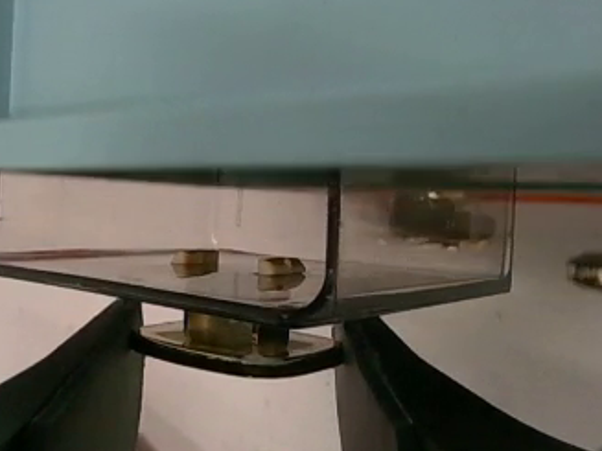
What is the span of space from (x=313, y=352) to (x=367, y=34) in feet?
0.204

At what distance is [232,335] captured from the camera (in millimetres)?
124

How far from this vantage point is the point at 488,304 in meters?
0.222

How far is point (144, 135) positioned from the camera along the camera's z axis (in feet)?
0.317

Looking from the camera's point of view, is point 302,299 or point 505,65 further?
point 302,299

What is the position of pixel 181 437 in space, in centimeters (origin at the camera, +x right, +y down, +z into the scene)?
(-5.0, 8.8, 30.0)

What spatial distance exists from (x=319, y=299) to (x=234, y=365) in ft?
0.063

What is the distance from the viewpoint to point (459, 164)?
7.1 centimetres

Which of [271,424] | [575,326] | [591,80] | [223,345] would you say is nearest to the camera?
[591,80]

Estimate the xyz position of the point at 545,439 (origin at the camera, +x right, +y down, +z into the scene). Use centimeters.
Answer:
(2.6, 2.3, 7.8)

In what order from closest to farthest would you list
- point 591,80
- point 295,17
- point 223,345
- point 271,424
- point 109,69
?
point 591,80, point 295,17, point 109,69, point 223,345, point 271,424

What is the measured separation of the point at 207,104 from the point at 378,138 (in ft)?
0.086

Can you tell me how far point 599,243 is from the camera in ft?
0.666

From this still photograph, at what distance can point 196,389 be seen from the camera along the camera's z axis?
0.296m

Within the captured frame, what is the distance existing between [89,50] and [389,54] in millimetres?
53

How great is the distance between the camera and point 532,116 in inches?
2.59

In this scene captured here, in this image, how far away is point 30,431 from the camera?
0.080 meters

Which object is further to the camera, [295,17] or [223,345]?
[223,345]

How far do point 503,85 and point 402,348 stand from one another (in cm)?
5.5

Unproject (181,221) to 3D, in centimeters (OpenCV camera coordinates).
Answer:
(-2.3, -0.1, 14.0)

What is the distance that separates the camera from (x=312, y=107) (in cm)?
8.0

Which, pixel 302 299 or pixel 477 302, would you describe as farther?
pixel 477 302
